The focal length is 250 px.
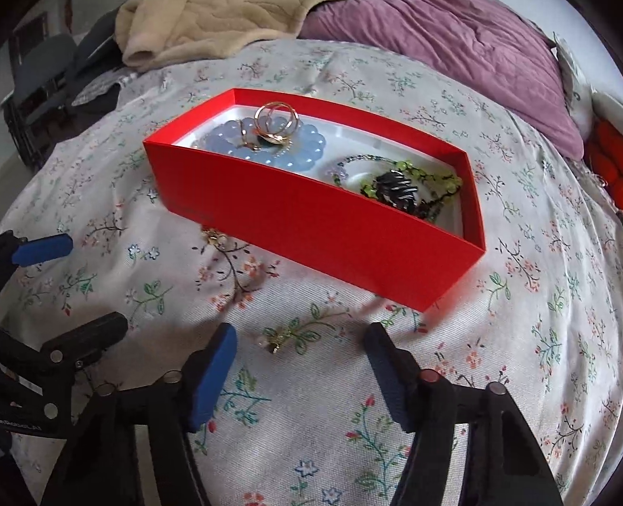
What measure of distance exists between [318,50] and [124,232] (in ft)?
1.314

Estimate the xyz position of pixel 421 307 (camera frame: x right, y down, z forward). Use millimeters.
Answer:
(59, 28, 120)

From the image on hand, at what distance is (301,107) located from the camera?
156 millimetres

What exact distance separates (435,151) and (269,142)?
0.107m

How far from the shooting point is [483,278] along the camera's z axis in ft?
0.438

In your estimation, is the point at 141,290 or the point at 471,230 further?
the point at 141,290

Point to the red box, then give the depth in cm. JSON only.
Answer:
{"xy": [310, 217], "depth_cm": 10.6}

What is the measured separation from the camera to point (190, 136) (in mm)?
136

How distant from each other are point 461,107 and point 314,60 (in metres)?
0.227

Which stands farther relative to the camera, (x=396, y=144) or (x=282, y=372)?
(x=396, y=144)

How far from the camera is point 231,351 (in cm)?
9.9

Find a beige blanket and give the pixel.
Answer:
(197,23)

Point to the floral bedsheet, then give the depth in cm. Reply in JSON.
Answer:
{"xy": [108, 281], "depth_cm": 11.5}

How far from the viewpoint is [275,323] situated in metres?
0.117

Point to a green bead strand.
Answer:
(415, 173)

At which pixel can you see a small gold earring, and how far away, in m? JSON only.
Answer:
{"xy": [274, 346], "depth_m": 0.111}

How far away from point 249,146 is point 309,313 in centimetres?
10.4

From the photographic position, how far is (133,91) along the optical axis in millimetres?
402

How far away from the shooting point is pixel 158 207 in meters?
0.149

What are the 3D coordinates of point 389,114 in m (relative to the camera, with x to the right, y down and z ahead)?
(0.093, -0.166, 0.253)

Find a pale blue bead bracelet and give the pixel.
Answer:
(266,146)

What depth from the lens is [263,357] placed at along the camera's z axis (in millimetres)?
108
